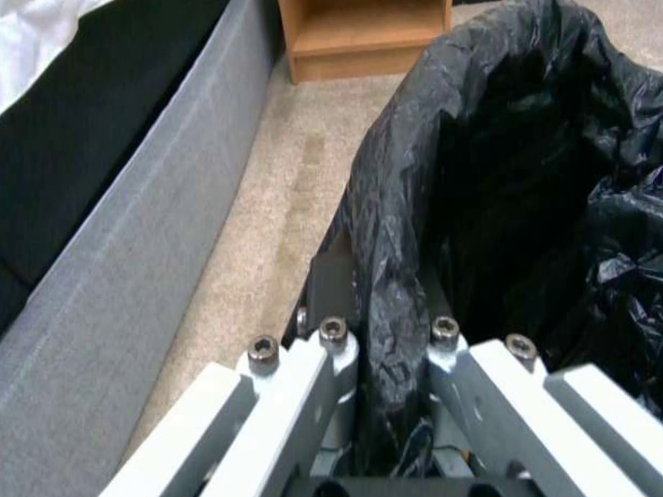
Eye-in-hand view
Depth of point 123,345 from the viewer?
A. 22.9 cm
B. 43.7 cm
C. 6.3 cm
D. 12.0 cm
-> B.
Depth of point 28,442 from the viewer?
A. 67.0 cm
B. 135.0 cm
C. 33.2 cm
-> C.
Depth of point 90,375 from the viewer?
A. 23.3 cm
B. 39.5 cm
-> B.
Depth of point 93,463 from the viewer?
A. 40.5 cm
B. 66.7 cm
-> A.
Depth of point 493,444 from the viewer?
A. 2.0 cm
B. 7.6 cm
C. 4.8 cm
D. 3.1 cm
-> B.
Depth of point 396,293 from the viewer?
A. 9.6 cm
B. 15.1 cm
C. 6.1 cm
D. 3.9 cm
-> A.
